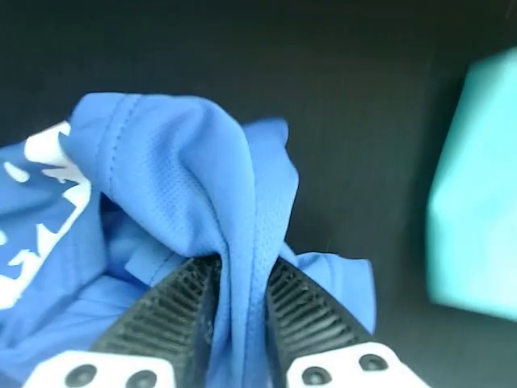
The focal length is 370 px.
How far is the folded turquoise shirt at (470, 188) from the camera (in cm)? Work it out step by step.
Real size ≈ 13.6 cm
Endpoints: (470, 68), (470, 310)
Size in the image = 310 - 68 = 242 px
Depth = focal length * real size / size in the image = 370 * 13.6 / 242 = 20.8 cm
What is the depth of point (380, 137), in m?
0.22
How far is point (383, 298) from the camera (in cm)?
21.8
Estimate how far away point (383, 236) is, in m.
0.22
